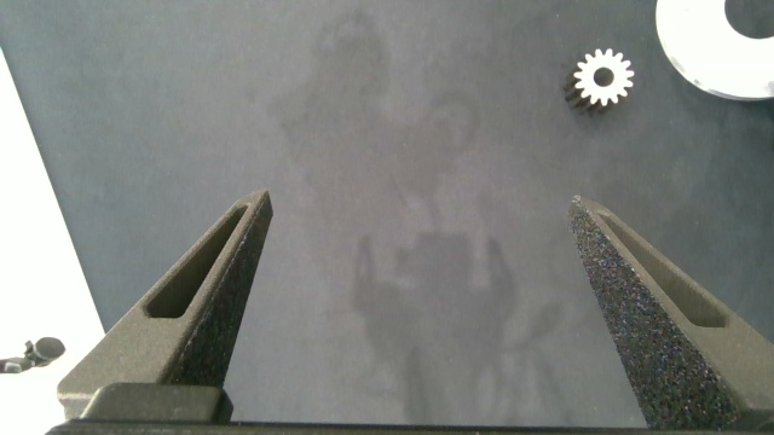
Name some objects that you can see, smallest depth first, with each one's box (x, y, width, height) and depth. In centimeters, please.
1. black plastic part: [81, 383, 152, 41]; 5.9 cm
2. white gear: [573, 48, 61, 58]; 28.8 cm
3. white ring: [655, 0, 119, 100]; 29.9 cm

